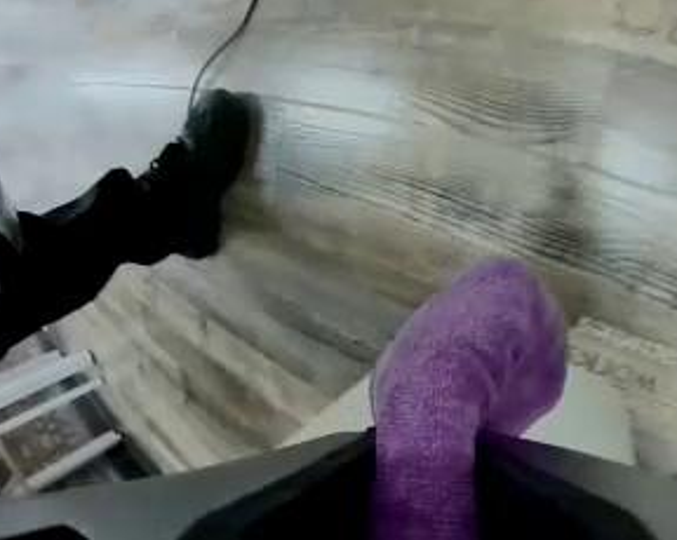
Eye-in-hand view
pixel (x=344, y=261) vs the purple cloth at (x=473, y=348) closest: The purple cloth at (x=473, y=348)
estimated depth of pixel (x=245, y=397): 678 mm
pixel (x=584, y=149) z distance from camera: 241 mm
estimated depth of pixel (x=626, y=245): 237 mm
